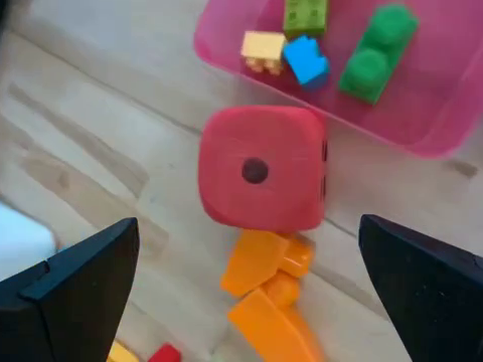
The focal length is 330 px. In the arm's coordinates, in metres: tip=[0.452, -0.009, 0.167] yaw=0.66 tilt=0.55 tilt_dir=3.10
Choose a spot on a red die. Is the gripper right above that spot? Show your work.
Red die: pixel (262, 166)
Spot straight below the gripper: (315, 207)
Error right in the image ≈ -0.030 m
Error up in the image ≈ 0.026 m
Image right, in the arm's axes = (cos(yaw), sin(yaw)) = (cos(0.66), sin(0.66)) = (0.790, 0.613)
Image up, in the arm's axes = (-sin(yaw), cos(yaw)) = (-0.613, 0.790)
Move = error right × image right + error up × image up = -0.030 × (0.790, 0.613) + 0.026 × (-0.613, 0.790) = (-0.040, 0.002) m
New position = tip + move = (0.452, -0.009) + (-0.040, 0.002) = (0.412, -0.007) m
Length of the move = √((-0.040)² + 0.002²) = 0.040 m
Lined up (within 0.02 m)? 0.040 ≥ 0.02, so no
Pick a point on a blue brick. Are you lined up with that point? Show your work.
Blue brick: pixel (306, 60)
Spot straight below the gripper: (315, 207)
Error right in the image ≈ -0.012 m
Error up in the image ≈ 0.105 m
Image right, in the arm's axes = (cos(yaw), sin(yaw)) = (cos(0.66), sin(0.66)) = (0.790, 0.613)
Image up, in the arm's axes = (-sin(yaw), cos(yaw)) = (-0.613, 0.790)
Move = error right × image right + error up × image up = -0.012 × (0.790, 0.613) + 0.105 × (-0.613, 0.790) = (-0.074, 0.076) m
New position = tip + move = (0.452, -0.009) + (-0.074, 0.076) = (0.378, 0.067) m
Length of the move = √((-0.074)² + 0.076²) = 0.106 m
Lined up (within 0.02 m)? 0.106 ≥ 0.02, so no
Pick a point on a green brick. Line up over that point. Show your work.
Green brick: pixel (386, 36)
Spot straight below the gripper: (315, 207)
Error right in the image ≈ 0.041 m
Error up in the image ≈ 0.114 m
Image right, in the arm's axes = (cos(yaw), sin(yaw)) = (cos(0.66), sin(0.66)) = (0.790, 0.613)
Image up, in the arm's axes = (-sin(yaw), cos(yaw)) = (-0.613, 0.790)
Move = error right × image right + error up × image up = 0.041 × (0.790, 0.613) + 0.114 × (-0.613, 0.790) = (-0.037, 0.115) m
New position = tip + move = (0.452, -0.009) + (-0.037, 0.115) = (0.415, 0.106) m
Length of the move = √((-0.037)² + 0.115²) = 0.121 m
Lined up already (within 0.02 m)? 0.121 ≥ 0.02, so no
